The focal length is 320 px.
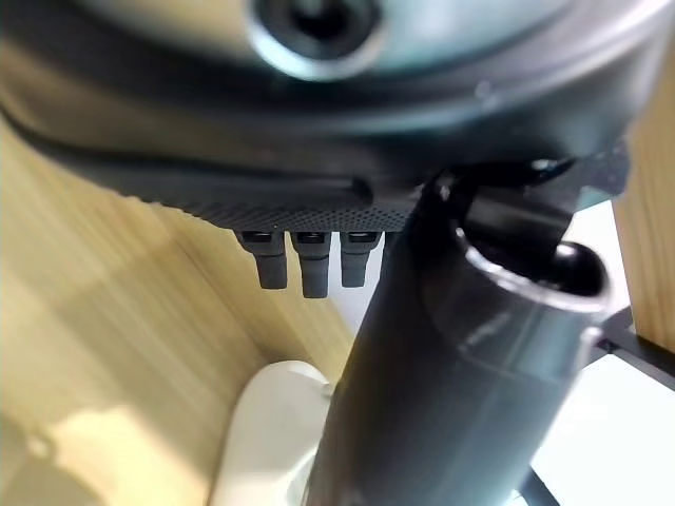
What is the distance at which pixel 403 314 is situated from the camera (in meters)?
0.06

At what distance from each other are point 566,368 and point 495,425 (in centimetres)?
1.8

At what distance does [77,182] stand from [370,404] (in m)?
0.18

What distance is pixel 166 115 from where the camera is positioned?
5.1 centimetres

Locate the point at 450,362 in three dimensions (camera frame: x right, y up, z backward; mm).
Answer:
(19, -19, -62)

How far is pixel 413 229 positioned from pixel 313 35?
0.117 ft

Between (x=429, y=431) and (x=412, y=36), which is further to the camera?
(x=429, y=431)

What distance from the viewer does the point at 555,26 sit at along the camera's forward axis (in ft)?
0.14

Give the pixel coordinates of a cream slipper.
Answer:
(268,431)

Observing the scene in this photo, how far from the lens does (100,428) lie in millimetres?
139

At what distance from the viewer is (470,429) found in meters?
0.07

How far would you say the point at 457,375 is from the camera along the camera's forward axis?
0.06 m

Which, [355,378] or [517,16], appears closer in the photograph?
[517,16]

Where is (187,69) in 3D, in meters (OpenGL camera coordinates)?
(-0.024, 0.029, -0.047)

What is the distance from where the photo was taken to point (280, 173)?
60mm

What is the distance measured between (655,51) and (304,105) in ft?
0.18

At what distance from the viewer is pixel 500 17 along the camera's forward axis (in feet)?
0.14
